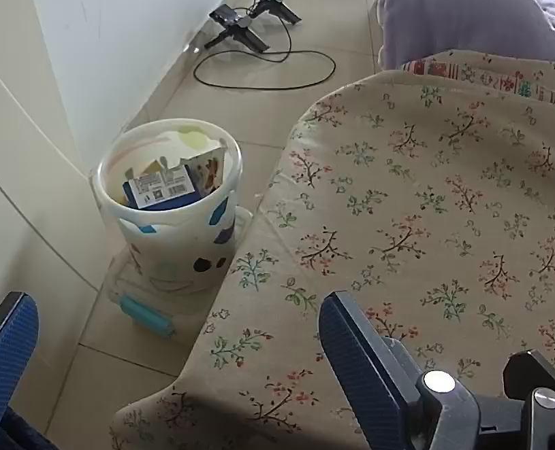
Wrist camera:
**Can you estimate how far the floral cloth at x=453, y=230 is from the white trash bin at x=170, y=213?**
33.1 centimeters

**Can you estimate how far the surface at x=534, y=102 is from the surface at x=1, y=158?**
67.5 centimeters

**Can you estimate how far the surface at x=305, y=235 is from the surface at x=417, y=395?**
36.6 centimeters

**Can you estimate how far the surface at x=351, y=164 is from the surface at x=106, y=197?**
30.8 centimeters

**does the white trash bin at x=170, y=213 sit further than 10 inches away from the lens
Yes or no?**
yes

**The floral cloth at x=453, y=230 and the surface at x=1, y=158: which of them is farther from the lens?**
the floral cloth at x=453, y=230

